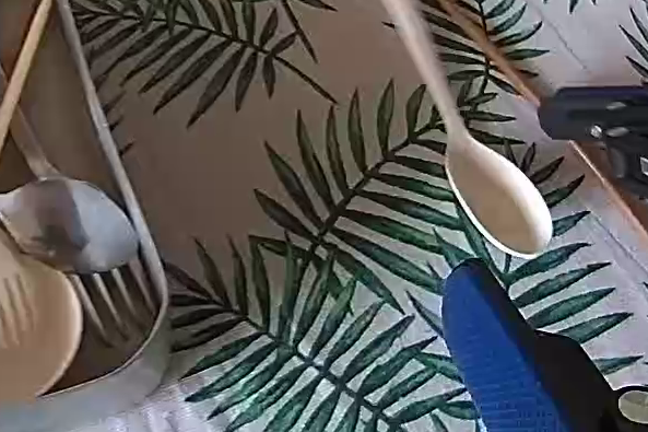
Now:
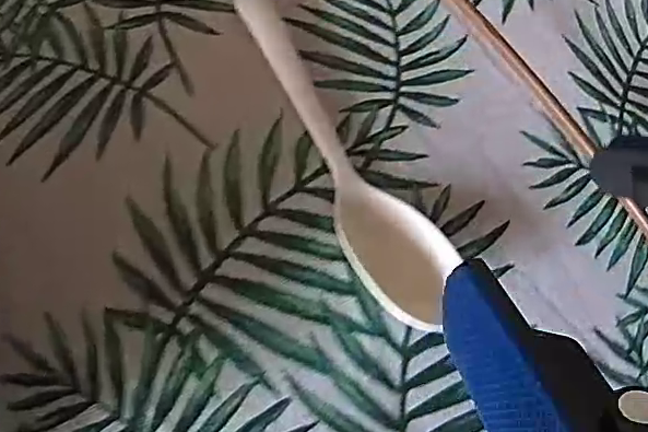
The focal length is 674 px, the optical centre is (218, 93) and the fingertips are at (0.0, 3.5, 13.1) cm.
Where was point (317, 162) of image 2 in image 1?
[428, 118]
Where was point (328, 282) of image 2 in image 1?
[440, 218]
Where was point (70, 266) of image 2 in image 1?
[217, 199]
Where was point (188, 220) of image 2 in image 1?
[320, 163]
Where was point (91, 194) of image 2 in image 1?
[232, 139]
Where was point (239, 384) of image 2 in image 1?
[370, 303]
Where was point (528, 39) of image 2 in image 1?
[592, 29]
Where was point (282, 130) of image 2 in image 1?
[394, 92]
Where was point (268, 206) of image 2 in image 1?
[387, 153]
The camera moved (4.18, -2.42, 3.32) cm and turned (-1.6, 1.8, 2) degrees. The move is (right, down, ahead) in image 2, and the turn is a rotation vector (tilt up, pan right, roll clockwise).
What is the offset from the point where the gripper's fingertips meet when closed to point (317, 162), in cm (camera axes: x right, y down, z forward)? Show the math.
Match in image 1: (428, 118)
Lens distortion: too large to triangulate
Estimated depth ≈ 23.9 cm
Right of the camera = (x − centre x) × depth / focal length = (317 − 218) × 23.9 / 674 = 3.5 cm
Down from the camera = (y − centre y) × depth / focal length = (162 − 93) × 23.9 / 674 = 2.4 cm
From the fingertips = (right, down, depth) − fingertips = (3.5, 2.4, 23.9) − (0.0, 3.5, 13.1) = (3.5, -1.1, 10.8) cm
If I closed now, would that point be between the fingertips? no
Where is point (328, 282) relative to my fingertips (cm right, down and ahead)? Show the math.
Match in image 1: (440, 218)
Lens distortion: too large to triangulate
Estimated depth ≈ 21.4 cm
Right of the camera ≈ 3.6 cm
Down from the camera ≈ 6.2 cm
From the fingertips = (right, down, depth) − fingertips = (3.6, 6.2, 21.4) − (0.0, 3.5, 13.1) = (3.6, 2.7, 8.3) cm
If I closed now, would that point be between the fingertips? no
